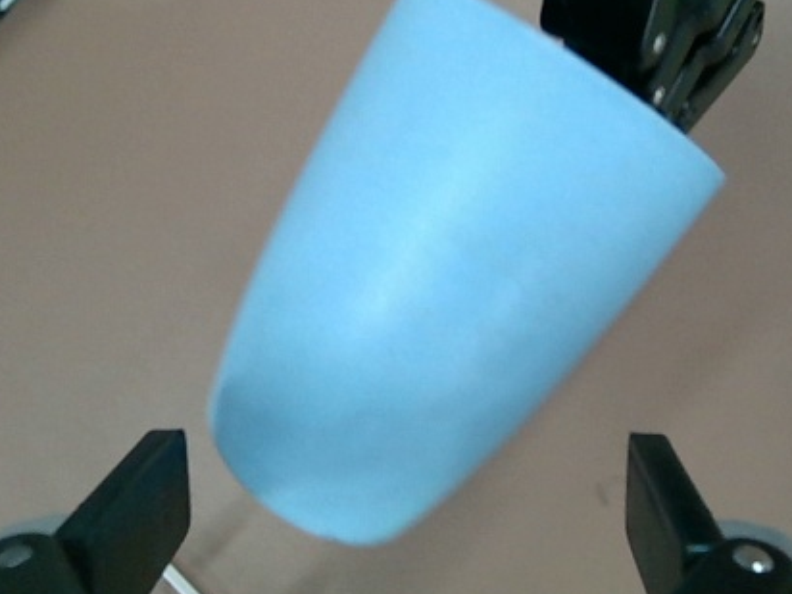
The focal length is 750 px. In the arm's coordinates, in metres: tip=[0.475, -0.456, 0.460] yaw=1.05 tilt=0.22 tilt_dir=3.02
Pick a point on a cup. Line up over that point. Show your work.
Cup: at (493, 197)
Spot straight below the gripper: (419, 456)
Error right in the image: about 0.020 m
Error up in the image: about 0.063 m
Image right, in the arm's axes = (cos(yaw), sin(yaw)) = (cos(1.05), sin(1.05)) = (0.498, 0.867)
Image up, in the arm's axes = (-sin(yaw), cos(yaw)) = (-0.867, 0.498)
Move = error right * image right + error up * image up = 0.020 * (0.498, 0.867) + 0.063 * (-0.867, 0.498) = (-0.045, 0.049) m
Target = tip + move = (0.475, -0.456) + (-0.045, 0.049) = (0.430, -0.407) m
Length of the move = sqrt((-0.045)^2 + 0.049^2) = 0.067 m
Lined up before the move (within 0.02 m)? 0.067 >= 0.02, so no
